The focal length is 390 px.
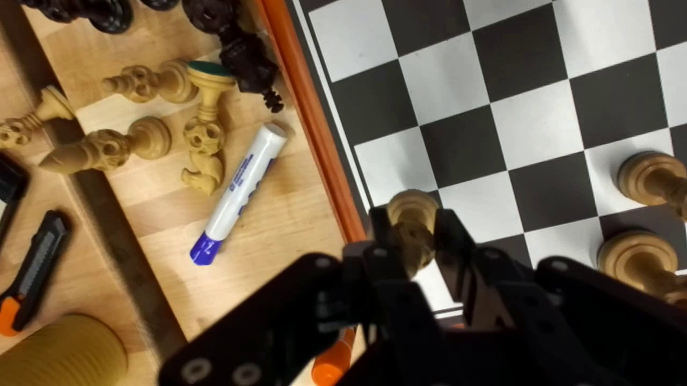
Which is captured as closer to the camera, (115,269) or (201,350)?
(201,350)

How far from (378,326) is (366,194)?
0.160 metres

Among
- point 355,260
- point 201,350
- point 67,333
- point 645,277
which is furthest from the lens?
point 67,333

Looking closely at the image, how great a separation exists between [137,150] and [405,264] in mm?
210

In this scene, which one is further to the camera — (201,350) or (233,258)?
(233,258)

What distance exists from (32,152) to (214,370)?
0.322 meters

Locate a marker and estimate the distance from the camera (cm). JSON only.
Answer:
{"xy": [239, 190], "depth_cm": 26.8}

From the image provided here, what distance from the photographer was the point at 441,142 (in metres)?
0.234

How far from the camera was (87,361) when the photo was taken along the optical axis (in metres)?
0.317

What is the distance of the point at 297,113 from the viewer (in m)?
0.249

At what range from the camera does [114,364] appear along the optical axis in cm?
33.8

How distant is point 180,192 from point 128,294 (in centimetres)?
11.4

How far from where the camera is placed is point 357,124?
239 mm

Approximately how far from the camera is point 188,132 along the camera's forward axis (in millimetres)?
254

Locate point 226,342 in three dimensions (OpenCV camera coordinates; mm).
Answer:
(-26, 33, 87)

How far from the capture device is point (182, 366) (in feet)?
0.261

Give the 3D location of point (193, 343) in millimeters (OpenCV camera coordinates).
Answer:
(-33, 33, 87)

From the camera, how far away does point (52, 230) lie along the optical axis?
1.032 ft
